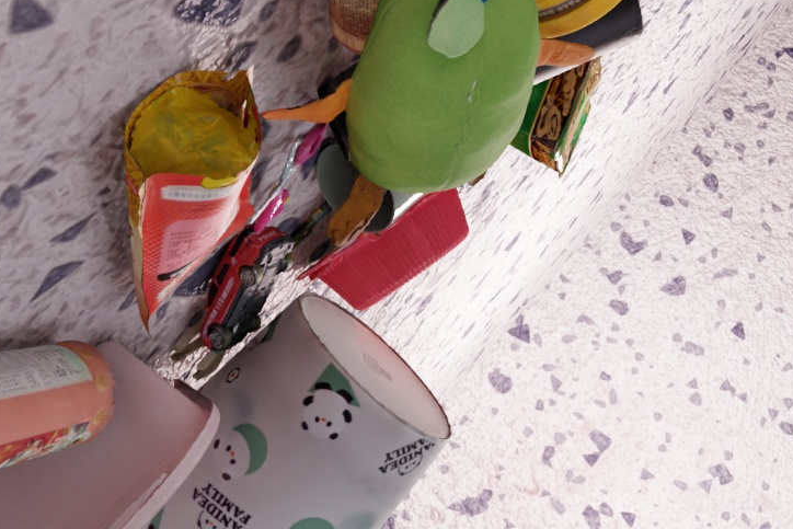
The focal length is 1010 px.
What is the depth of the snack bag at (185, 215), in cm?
64.8
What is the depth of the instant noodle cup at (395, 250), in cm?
96.4
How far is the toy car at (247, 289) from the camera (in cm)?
82.5
